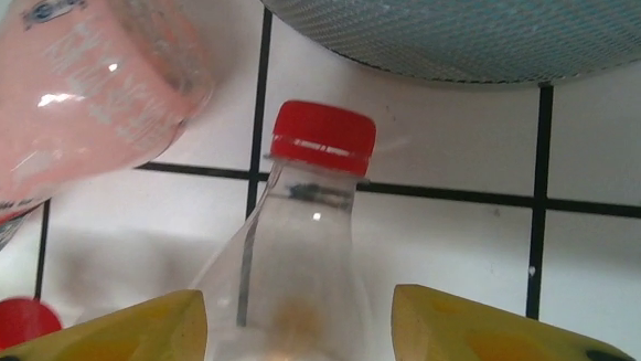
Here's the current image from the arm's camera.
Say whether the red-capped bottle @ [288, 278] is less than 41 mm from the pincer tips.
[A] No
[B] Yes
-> A
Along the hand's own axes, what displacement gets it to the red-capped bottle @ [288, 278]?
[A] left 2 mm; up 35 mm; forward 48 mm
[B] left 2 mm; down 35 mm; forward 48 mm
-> B
